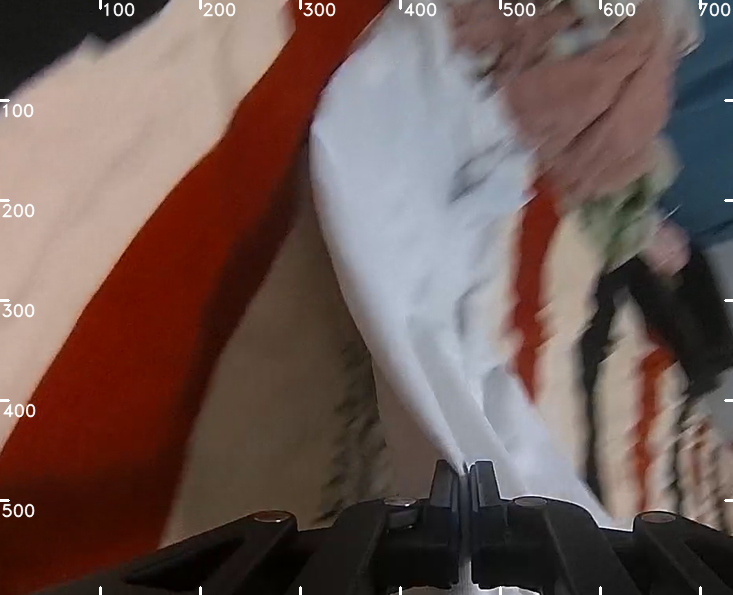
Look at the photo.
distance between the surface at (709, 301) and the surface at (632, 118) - 101.4 cm
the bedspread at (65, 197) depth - 25.7 cm
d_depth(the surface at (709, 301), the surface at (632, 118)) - 65.3 cm
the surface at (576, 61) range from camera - 116.8 cm
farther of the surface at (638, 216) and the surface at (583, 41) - the surface at (638, 216)
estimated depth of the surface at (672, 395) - 99.9 cm
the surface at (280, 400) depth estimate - 32.9 cm
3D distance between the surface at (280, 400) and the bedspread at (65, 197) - 16.2 cm
